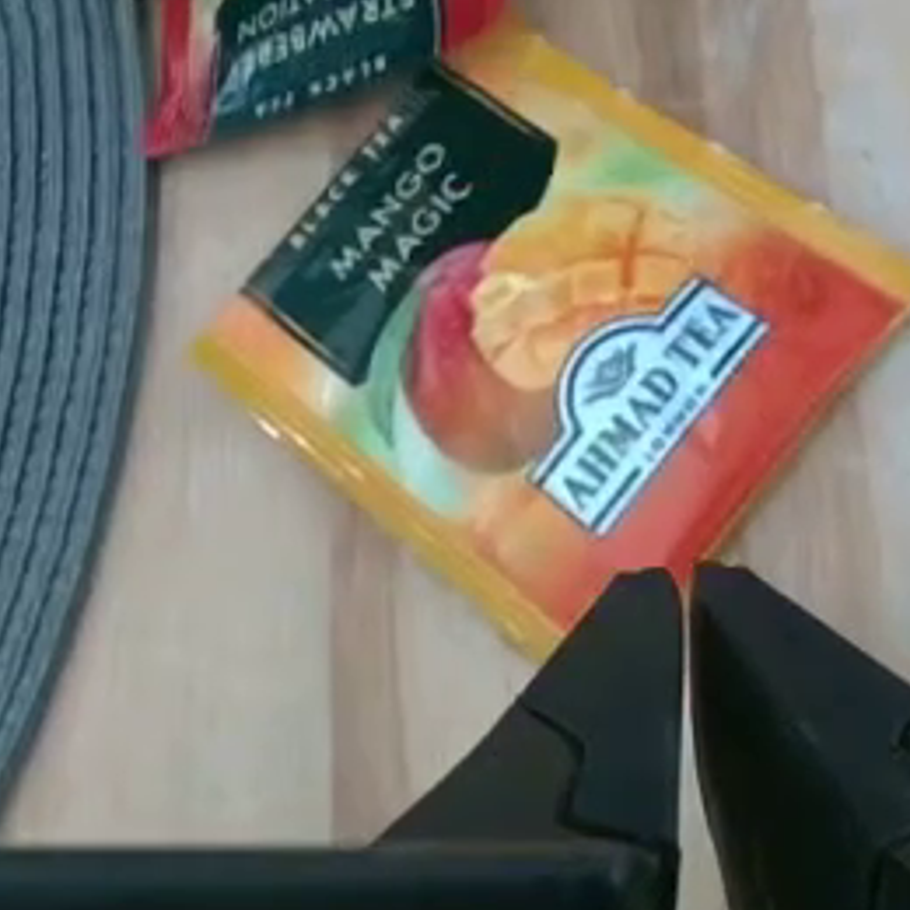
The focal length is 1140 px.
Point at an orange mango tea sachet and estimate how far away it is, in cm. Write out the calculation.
Pixel: (547, 330)
Opposite edges: (388, 527), (705, 144)
Size in pixels = sqrt((705 - 388)^2 + (527 - 144)^2) = 497 px
Physical size ≈ 6.4 cm
Distance from the camera = focal length * physical size / size in pixels = 1140 * 6.4 / 497 = 14.7 cm
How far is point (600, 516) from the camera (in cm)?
13.6
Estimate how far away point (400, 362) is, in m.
0.15
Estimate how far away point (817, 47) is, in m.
0.15
